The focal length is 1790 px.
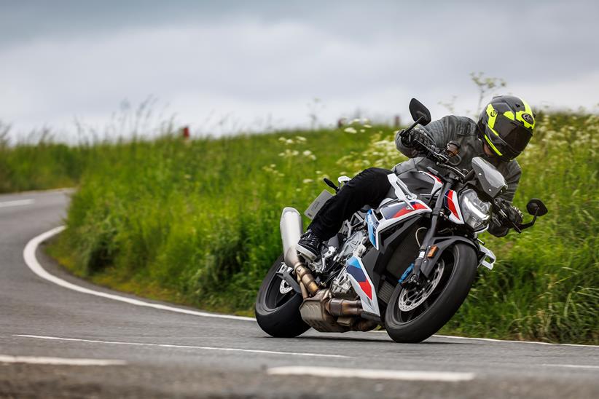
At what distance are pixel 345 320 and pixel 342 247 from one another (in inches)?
35.1

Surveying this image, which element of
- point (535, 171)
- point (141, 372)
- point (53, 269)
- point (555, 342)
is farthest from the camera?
point (53, 269)

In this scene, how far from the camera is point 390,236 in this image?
12.9 m

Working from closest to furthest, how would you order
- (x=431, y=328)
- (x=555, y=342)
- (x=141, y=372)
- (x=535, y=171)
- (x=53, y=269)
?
(x=141, y=372)
(x=431, y=328)
(x=555, y=342)
(x=535, y=171)
(x=53, y=269)

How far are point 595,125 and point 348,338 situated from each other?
8250 millimetres

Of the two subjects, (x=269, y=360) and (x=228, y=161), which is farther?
(x=228, y=161)

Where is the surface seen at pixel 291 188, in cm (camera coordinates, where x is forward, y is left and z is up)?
(2283, 11, 14)

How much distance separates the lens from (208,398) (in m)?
6.95

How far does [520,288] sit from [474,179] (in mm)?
3778

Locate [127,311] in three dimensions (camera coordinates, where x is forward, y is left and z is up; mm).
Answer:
(18922, 1819, -1193)

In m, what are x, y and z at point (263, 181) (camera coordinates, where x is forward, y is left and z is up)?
(25.36, 0.51, 0.25)

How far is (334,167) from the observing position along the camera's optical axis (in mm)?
25328

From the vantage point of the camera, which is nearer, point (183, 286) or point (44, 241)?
point (183, 286)

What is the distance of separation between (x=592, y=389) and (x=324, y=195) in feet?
23.8

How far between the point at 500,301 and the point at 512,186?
96.9 inches

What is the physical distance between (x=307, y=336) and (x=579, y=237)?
3506mm

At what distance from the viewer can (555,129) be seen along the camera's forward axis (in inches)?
901

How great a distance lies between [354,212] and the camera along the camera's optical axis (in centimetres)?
1370

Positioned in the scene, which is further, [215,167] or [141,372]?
[215,167]

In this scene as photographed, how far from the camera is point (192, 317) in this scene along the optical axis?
1853 cm

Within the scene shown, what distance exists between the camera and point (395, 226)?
12883mm

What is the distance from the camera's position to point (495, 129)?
42.6 feet

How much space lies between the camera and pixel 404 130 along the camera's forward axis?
12.9 m
